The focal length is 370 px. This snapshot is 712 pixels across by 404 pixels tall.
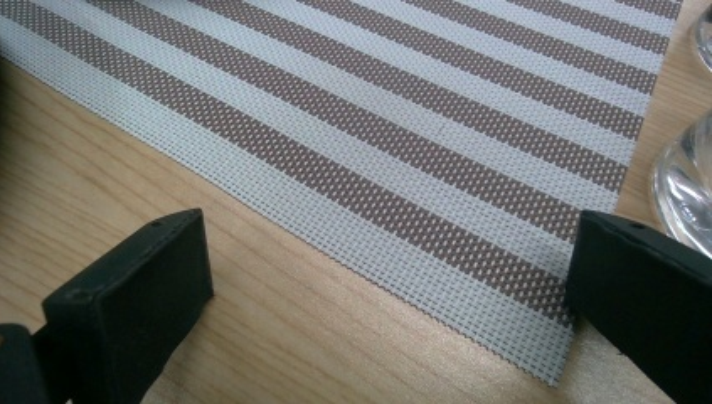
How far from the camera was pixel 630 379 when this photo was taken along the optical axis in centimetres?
8.7

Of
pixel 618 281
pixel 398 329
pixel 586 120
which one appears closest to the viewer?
pixel 618 281

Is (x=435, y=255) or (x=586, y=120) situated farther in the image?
(x=586, y=120)

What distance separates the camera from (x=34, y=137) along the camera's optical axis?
11.7cm

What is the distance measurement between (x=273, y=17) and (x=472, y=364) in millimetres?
138

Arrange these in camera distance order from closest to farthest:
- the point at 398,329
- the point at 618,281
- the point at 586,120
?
the point at 618,281 → the point at 398,329 → the point at 586,120

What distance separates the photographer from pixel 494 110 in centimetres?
12.3

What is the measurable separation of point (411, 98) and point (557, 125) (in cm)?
4.9

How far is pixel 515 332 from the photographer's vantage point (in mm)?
91

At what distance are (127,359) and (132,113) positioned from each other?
0.301ft

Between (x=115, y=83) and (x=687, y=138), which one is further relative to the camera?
(x=115, y=83)

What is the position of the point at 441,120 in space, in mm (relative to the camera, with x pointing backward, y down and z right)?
(-121, -27, 28)

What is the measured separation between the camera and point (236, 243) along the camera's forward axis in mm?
102

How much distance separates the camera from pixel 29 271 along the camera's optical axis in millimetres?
98

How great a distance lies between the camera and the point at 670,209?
10.3 cm

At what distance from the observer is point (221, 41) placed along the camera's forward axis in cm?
13.7

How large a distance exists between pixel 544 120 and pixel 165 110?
0.415 feet

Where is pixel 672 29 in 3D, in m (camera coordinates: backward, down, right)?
(-0.142, -0.067, 0.123)

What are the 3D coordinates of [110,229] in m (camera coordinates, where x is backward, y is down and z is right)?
(-0.103, 0.008, -0.070)

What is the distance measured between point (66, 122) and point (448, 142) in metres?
0.13

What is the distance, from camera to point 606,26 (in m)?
0.14

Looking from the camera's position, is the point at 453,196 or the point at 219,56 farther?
the point at 219,56

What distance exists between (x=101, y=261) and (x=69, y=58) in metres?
0.11
